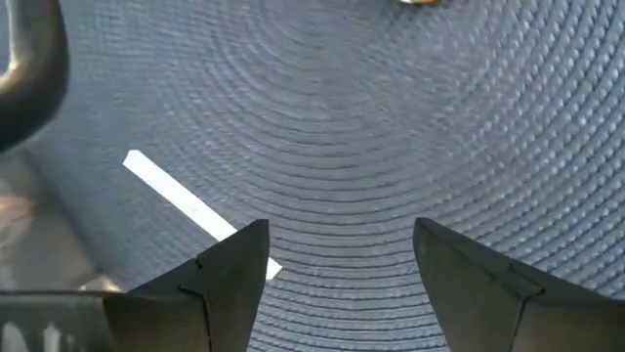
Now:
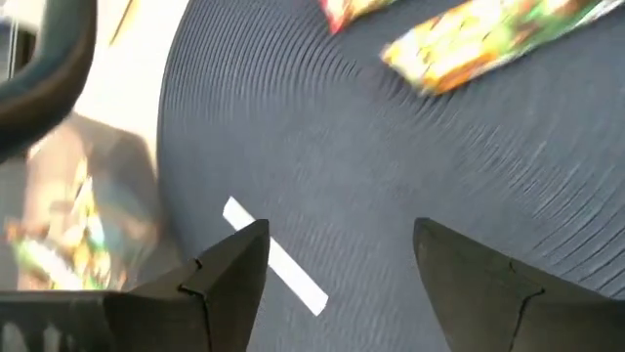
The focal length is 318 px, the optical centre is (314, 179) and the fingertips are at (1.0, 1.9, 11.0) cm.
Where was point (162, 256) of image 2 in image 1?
[44, 235]
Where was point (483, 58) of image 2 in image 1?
out of view
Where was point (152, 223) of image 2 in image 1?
[16, 196]
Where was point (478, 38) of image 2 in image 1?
out of view
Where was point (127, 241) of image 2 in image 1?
out of view
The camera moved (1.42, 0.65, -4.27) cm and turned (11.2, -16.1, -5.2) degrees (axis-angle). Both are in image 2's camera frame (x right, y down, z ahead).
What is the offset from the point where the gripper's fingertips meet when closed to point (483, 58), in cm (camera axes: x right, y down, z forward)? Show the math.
Match in image 1: out of view, so can't triangulate
Depth ≈ 15.0 cm
Right of the camera ≈ 8.1 cm
Down from the camera ≈ -5.8 cm
Offset = (right, down, depth) - fingertips = (8.1, -5.8, 15.0) - (1.0, 1.9, 11.0) = (7.1, -7.7, 4.0) cm
Between the fingers? no
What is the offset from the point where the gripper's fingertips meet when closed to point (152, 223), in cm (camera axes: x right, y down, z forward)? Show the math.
Match in image 1: (16, 196)
Lens distortion: small
With the camera's turn undone = (16, 196) rotated by (-11.2, 16.1, 5.2) degrees = (145, 232)
Parallax in y = 232 - 223 = 9 px, too small to triangulate
Depth ≈ 23.7 cm
Right of the camera = (x - centre x) · depth / focal length = (152 - 314) · 23.7 / 318 = -12.1 cm
Down from the camera = (y - centre y) · depth / focal length = (223 - 179) · 23.7 / 318 = 3.3 cm
Offset = (right, down, depth) - fingertips = (-12.1, 3.3, 23.7) - (1.0, 1.9, 11.0) = (-13.1, 1.4, 12.7) cm
Between the fingers? no
